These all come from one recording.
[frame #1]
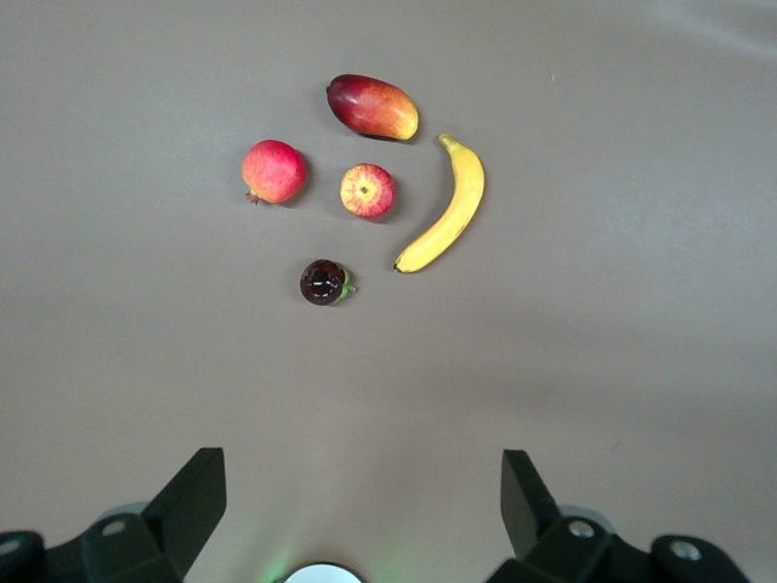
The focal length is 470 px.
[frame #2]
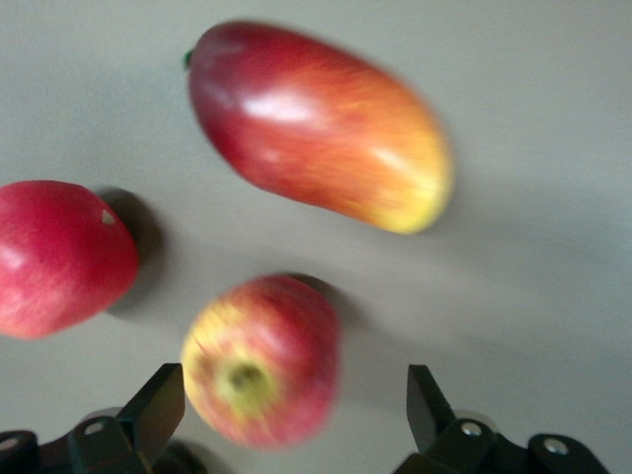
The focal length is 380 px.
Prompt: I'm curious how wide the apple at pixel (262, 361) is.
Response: I'd estimate 6.7 cm.

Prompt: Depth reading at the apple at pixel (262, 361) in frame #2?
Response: That's 15.5 cm.

